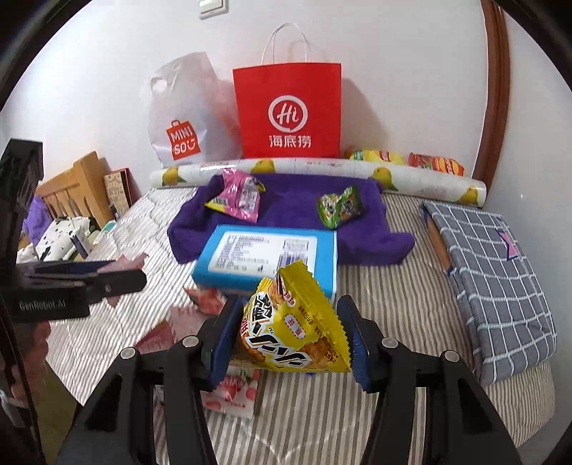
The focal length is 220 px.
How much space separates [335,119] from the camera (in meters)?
0.402

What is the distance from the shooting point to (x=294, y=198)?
0.427m

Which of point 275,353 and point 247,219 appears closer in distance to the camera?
point 275,353

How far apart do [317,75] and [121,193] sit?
836 mm

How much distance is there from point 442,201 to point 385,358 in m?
0.502

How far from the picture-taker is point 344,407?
0.163 m

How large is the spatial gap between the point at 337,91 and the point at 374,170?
0.183m

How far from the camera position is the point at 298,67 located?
333mm

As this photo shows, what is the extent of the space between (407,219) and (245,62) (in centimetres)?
54.4

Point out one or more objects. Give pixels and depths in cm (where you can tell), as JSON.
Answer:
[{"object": "grey checked cloth", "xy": [493, 275]}, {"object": "yellow snack packet", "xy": [293, 333], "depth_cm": 7.9}]

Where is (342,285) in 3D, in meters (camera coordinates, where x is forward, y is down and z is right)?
(0.275, 0.055, 0.067)

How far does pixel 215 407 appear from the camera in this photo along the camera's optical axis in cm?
16.1

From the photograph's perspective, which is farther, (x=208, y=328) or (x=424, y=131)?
(x=424, y=131)

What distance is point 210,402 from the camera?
6.44 inches

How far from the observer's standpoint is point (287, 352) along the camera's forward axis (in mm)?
81

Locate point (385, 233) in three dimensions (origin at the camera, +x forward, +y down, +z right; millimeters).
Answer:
(289, -14, 133)

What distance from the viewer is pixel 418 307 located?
0.783 feet

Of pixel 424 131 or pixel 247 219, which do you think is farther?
pixel 424 131
